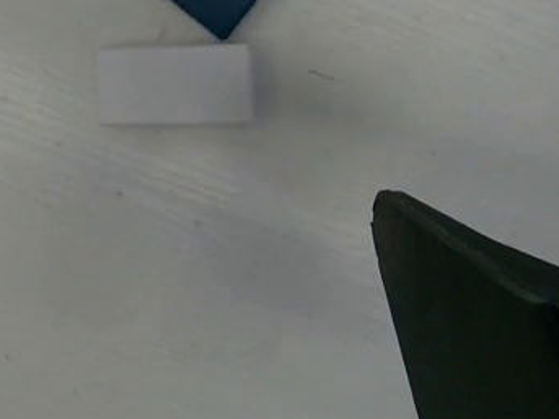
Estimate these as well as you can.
The white block at pixel <175, 82> is approximately 32 millimeters in width.
The maximum extent of the white block at pixel <175, 82> is roughly 63 millimeters.
